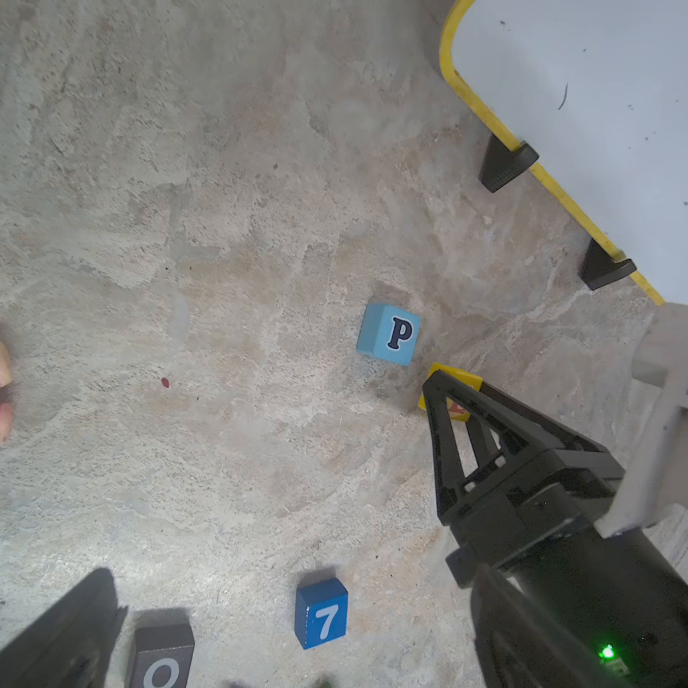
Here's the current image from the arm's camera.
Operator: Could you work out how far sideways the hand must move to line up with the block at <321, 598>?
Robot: Should be 15 millimetres to the right.
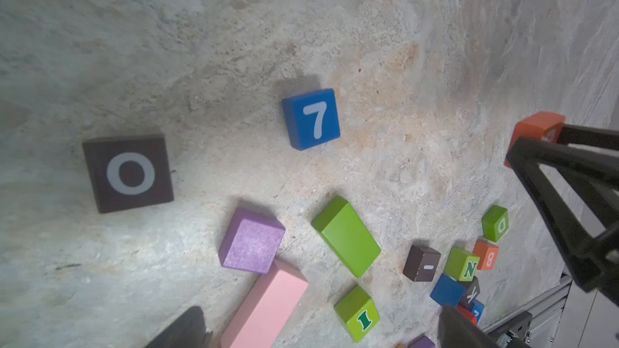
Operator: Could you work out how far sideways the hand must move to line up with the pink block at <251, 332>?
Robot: Should be 46 millimetres to the left.
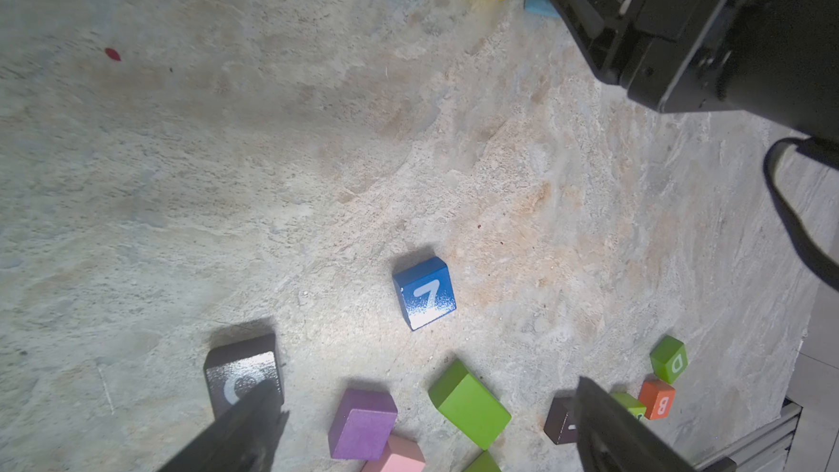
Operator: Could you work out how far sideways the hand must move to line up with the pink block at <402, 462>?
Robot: Should be 16 millimetres to the left.
